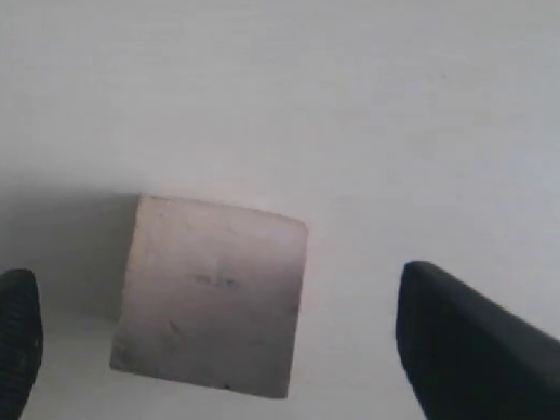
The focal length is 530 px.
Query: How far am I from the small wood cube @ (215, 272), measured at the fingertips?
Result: That's about 0.8 cm.
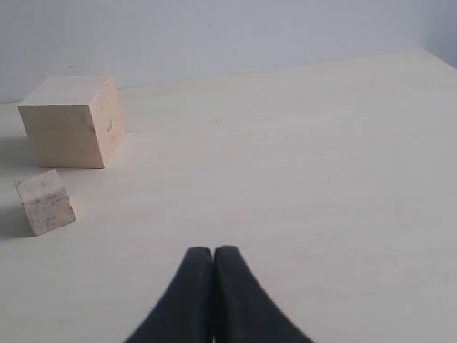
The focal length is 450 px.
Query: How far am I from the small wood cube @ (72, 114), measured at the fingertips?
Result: That's about 36.4 cm.
